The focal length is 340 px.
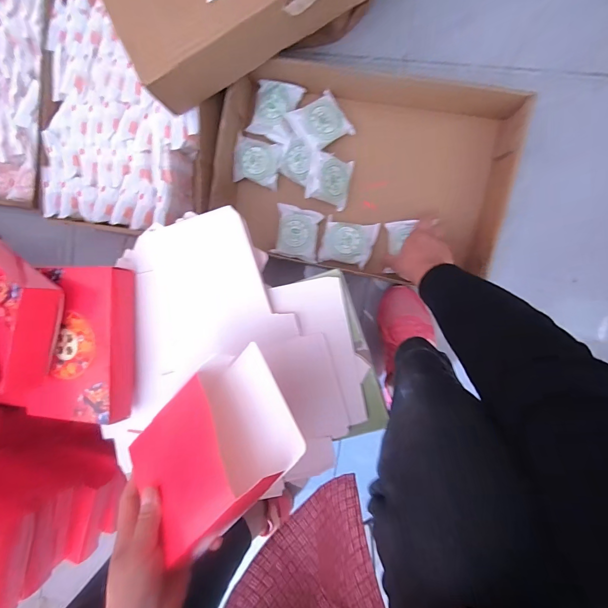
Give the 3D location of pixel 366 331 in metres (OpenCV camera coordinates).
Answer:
(0.115, 0.050, 0.627)

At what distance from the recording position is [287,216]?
592 millimetres

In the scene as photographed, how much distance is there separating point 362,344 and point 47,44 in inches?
29.00

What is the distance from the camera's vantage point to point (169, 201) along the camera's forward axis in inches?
22.66

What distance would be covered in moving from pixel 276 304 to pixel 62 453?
40.4cm

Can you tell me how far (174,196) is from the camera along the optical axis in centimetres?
58.5

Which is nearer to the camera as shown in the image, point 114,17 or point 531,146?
point 114,17

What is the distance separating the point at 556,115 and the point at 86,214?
2.677ft

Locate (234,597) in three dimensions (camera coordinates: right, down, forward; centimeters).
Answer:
(-7.6, 31.9, 36.9)

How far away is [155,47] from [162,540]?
563 millimetres

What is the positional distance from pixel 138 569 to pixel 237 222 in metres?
0.346

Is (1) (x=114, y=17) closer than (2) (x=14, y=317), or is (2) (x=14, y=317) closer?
(2) (x=14, y=317)

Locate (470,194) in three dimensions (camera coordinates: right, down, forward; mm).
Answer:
(284, -186, 578)

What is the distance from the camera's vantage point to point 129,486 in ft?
1.164

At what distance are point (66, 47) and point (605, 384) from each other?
0.861 m

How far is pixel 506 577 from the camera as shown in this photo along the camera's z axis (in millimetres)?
176

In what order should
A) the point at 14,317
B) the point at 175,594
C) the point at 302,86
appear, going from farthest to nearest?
1. the point at 302,86
2. the point at 14,317
3. the point at 175,594

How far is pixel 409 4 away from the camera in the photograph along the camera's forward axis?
585 mm

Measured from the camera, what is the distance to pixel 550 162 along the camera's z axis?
586 millimetres

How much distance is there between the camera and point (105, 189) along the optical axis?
59.6 centimetres

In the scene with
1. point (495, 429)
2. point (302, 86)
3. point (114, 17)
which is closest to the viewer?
point (495, 429)

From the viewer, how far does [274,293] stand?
0.427m
